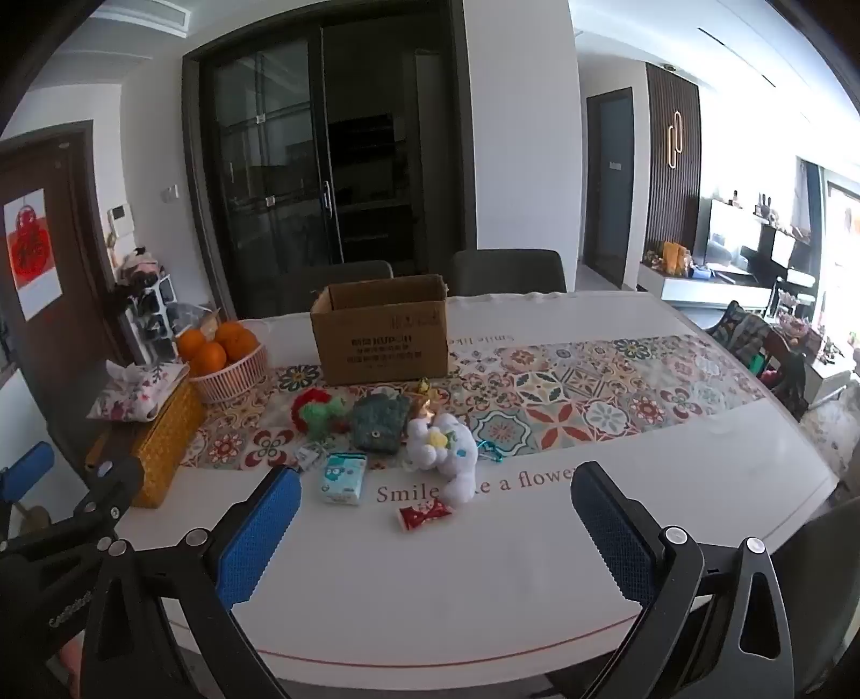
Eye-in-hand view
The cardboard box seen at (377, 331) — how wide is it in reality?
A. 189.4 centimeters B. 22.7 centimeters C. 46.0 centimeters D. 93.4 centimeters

B

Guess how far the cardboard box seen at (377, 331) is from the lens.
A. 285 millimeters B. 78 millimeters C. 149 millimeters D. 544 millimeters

D

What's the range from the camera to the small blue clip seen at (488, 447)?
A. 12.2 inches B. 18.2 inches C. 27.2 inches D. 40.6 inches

B

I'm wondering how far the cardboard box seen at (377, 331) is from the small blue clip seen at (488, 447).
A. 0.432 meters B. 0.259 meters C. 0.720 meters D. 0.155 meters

B

